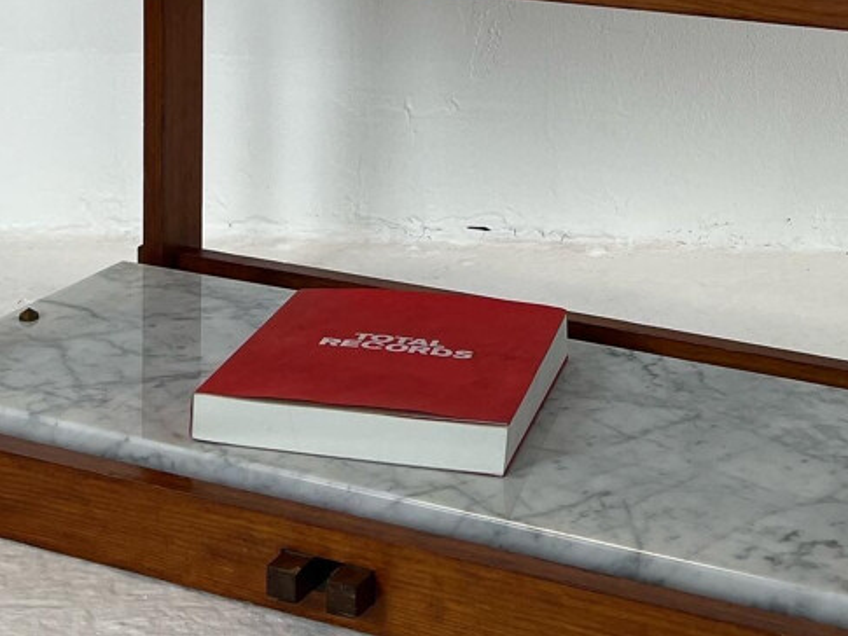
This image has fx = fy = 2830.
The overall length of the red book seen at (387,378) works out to 23 cm.
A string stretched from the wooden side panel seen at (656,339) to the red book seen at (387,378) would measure 26 cm.
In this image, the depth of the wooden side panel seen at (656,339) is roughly 192 cm.
